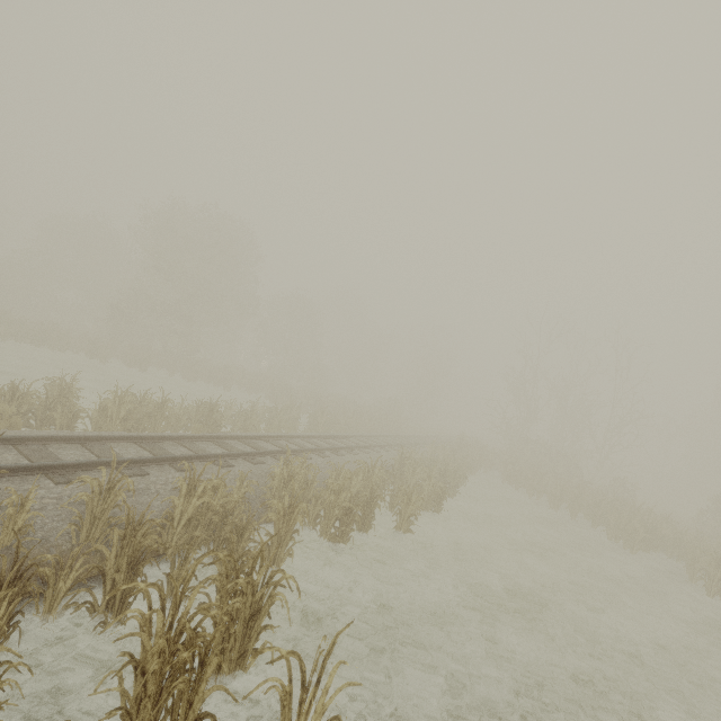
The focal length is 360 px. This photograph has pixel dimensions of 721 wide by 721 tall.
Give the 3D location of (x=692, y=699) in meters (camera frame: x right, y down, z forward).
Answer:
(6.78, 6.92, 7.37)

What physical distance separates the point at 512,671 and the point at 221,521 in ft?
19.8

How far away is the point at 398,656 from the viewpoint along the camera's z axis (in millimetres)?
6203

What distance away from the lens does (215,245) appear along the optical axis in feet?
105

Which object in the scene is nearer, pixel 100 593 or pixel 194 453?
pixel 100 593

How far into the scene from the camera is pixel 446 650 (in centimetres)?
671

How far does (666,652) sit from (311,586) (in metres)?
9.04

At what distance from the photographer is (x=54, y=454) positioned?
292 inches

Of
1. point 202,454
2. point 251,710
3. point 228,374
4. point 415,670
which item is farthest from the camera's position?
point 228,374

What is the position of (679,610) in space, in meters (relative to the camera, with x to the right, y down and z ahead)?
(10.39, 8.12, 11.73)

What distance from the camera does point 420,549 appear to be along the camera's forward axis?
10.9 metres

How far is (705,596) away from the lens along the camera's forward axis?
43.3ft

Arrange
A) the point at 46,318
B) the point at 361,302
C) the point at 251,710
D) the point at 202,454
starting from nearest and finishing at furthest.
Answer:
the point at 251,710, the point at 202,454, the point at 46,318, the point at 361,302

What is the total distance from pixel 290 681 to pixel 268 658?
8.62ft

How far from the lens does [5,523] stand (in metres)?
4.94

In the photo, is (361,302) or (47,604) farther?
(361,302)

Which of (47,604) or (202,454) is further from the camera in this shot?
(202,454)

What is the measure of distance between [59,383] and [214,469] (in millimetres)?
6641
